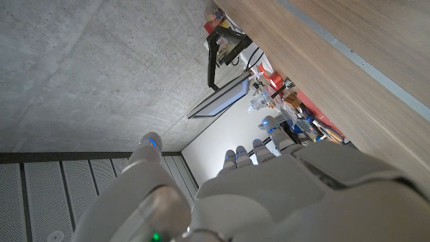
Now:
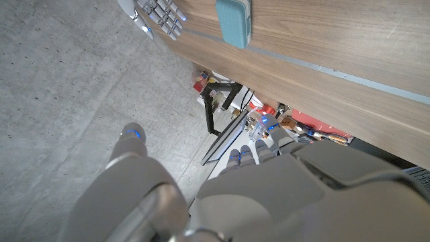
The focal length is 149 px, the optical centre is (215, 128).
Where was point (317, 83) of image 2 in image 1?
[327, 62]
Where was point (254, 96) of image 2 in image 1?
[265, 57]
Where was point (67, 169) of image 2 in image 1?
[59, 82]
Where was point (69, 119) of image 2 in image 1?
[54, 27]
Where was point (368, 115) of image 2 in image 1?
[371, 123]
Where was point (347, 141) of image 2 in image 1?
[344, 141]
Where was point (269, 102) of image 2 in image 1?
[280, 70]
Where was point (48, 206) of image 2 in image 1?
[44, 111]
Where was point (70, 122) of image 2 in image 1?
[56, 31]
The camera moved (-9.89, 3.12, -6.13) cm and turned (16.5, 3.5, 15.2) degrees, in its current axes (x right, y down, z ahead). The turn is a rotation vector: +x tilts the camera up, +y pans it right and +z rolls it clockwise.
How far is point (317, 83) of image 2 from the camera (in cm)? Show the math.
Same point in image 1: (327, 62)
Lens distortion: small, but non-square pixels can throw off triangulation
Depth by eye ≈ 41.0 cm
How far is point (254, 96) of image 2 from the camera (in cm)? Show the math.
Same point in image 1: (265, 57)
Lens distortion: small, but non-square pixels can throw off triangulation
Depth by eye ≈ 98.6 cm
